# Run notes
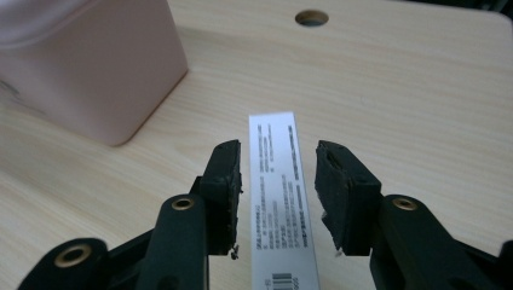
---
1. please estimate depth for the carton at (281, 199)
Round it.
Close to 0.13 m.
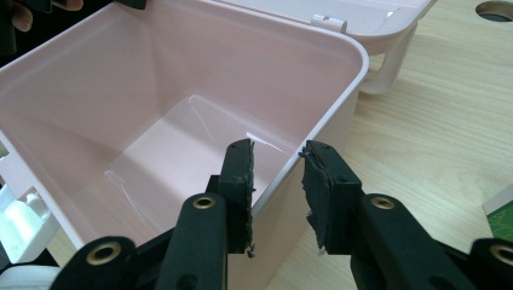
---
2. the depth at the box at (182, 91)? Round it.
0.31 m.
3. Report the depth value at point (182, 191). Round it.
Depth: 0.25 m.
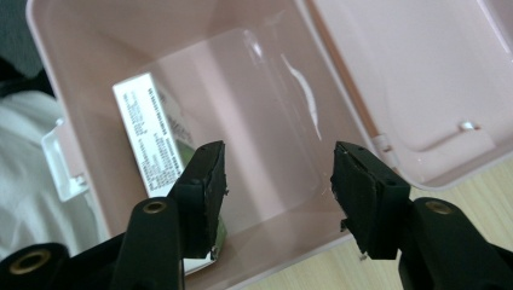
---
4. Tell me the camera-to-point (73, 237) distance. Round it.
I'd say 0.27 m.
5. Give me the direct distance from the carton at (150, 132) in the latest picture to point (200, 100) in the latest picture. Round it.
Looks like 0.11 m.
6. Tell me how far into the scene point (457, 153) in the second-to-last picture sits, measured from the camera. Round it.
I'd say 0.23 m.
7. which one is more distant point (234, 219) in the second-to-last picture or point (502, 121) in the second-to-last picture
Point (502, 121) in the second-to-last picture is farther.
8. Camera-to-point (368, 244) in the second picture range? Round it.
Around 0.07 m.
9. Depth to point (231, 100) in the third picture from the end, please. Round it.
I'd estimate 0.30 m.
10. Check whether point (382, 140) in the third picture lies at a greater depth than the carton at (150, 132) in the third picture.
nope
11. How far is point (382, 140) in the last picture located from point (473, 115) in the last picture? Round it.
Straight line: 0.10 m.
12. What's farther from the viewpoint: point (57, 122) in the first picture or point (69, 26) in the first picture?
The more distant is point (57, 122) in the first picture.
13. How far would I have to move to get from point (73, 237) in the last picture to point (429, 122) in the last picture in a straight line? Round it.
0.34 m
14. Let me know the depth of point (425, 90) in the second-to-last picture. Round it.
0.27 m or so.
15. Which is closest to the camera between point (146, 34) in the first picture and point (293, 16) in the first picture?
Point (146, 34) in the first picture, by the look of it.
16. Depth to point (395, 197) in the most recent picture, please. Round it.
It's 0.07 m away.
